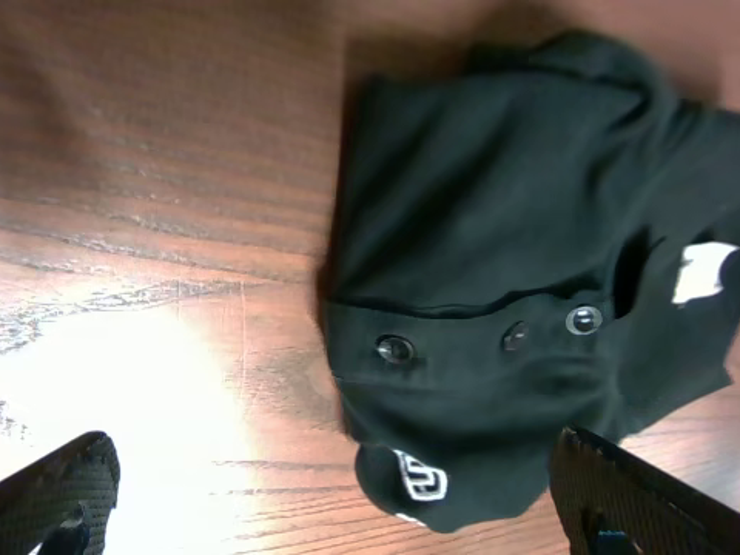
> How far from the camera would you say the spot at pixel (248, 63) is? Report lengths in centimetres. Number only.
16.2
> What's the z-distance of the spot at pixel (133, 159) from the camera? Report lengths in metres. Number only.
0.151
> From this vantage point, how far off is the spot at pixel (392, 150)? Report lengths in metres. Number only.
0.177
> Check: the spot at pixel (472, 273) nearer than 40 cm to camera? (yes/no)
yes
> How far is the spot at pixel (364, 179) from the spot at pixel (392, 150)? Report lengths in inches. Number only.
0.6
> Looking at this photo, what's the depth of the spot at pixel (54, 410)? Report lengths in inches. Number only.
6.2
